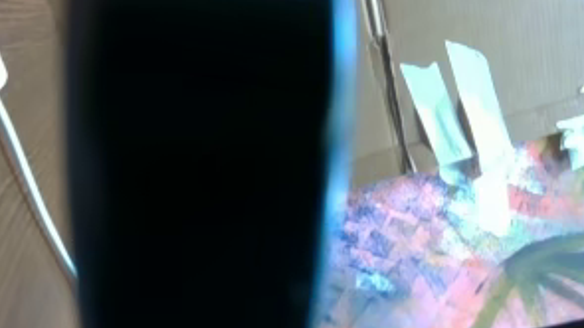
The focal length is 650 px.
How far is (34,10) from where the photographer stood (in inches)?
31.22

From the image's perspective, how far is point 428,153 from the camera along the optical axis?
41.57 inches

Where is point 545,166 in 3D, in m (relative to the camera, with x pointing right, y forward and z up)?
(0.390, 1.091, -0.008)

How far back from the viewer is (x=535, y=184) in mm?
1100

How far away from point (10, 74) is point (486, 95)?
27.49 inches

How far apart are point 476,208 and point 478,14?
308mm

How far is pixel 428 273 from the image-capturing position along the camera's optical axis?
1133 millimetres

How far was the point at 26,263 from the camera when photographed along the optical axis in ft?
1.787

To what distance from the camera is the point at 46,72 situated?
2.540ft

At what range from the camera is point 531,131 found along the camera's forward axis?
1.067 m

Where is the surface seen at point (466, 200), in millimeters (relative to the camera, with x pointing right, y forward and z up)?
(273, 1094, -62)

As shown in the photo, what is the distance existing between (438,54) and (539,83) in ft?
0.536

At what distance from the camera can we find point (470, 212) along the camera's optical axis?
110.2 centimetres

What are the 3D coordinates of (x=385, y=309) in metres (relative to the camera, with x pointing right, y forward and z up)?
(0.157, 1.148, -0.255)

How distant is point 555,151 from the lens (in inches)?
42.67

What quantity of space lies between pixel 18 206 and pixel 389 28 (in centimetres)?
61.4

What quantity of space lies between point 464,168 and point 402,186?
0.320 feet
